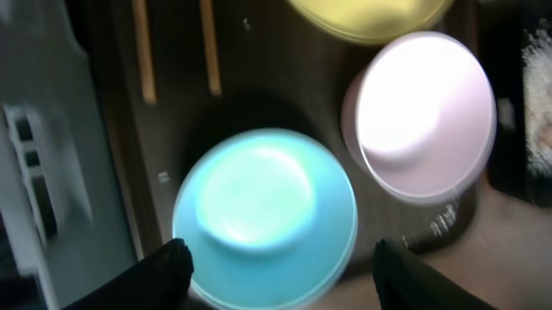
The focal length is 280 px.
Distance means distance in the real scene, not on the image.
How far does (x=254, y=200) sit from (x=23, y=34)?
0.160m

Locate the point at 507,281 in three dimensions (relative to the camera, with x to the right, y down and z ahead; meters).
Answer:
(0.250, 0.137, 0.302)

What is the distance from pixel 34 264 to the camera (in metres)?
0.103

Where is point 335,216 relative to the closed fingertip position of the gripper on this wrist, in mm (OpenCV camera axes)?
(42, 11, 108)

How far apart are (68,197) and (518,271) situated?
418mm

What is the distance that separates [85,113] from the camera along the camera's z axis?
0.159 m

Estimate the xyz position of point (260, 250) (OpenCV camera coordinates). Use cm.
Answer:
(-1.4, 7.6, 22.3)

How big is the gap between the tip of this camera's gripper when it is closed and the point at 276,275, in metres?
0.126

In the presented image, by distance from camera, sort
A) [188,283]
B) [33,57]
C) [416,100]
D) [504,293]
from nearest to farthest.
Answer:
[188,283], [33,57], [416,100], [504,293]

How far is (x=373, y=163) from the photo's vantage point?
0.238 m

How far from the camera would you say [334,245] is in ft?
0.649

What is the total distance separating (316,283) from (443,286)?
5.65 inches

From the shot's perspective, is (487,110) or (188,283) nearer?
(188,283)

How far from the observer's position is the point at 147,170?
197 millimetres

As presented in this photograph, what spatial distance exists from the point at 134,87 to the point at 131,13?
0.160 feet

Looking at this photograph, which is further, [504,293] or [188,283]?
[504,293]

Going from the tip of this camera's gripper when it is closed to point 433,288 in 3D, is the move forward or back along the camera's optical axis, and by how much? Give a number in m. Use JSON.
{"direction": "back", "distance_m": 0.034}

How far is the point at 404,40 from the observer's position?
0.672ft

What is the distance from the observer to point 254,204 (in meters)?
0.218

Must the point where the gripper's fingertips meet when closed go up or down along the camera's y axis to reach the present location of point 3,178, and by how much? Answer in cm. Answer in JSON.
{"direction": "up", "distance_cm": 2.5}

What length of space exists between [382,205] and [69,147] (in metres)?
0.233

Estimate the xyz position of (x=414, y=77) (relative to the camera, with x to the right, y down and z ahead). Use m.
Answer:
(0.116, -0.067, 0.237)

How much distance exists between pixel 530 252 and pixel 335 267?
269mm

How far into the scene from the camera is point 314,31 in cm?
21.9

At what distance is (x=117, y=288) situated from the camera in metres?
0.061

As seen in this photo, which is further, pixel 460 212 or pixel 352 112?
pixel 460 212

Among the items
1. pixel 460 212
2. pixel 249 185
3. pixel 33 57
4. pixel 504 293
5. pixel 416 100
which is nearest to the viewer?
pixel 33 57
